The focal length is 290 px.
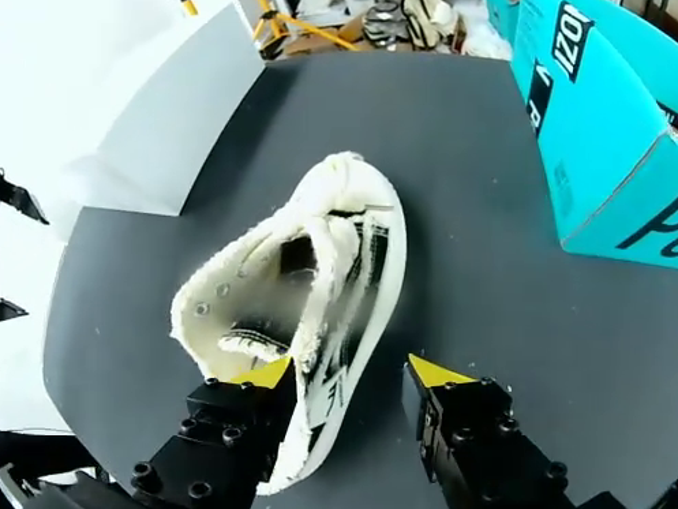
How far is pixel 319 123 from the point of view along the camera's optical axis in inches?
12.17

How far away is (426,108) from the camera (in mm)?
284

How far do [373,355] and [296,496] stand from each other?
0.142 m

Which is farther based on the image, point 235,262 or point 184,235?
point 184,235

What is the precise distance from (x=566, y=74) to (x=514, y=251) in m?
0.164

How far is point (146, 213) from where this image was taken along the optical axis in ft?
1.094

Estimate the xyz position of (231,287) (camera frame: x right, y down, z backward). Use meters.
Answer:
(-0.066, 0.020, -0.167)

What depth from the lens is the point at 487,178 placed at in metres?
0.236

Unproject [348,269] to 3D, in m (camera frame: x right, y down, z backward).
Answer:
(0.005, 0.008, -0.163)

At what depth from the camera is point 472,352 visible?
0.618ft

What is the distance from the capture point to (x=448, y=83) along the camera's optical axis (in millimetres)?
293

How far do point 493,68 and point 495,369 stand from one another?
367 millimetres

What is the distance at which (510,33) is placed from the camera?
948 mm

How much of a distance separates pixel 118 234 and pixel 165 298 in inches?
6.95

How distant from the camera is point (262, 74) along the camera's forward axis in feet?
1.275

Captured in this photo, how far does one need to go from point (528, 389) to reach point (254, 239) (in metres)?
0.223

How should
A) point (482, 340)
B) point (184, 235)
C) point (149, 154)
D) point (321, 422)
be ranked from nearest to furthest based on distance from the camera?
1. point (321, 422)
2. point (482, 340)
3. point (149, 154)
4. point (184, 235)

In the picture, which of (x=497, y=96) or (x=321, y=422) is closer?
(x=321, y=422)

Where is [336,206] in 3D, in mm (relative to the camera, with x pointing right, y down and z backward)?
(-2, -30, -177)

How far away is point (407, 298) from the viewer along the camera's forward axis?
0.710ft

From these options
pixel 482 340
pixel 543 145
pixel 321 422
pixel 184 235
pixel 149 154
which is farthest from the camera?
pixel 184 235

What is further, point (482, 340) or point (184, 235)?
point (184, 235)

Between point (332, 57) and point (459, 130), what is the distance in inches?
9.40
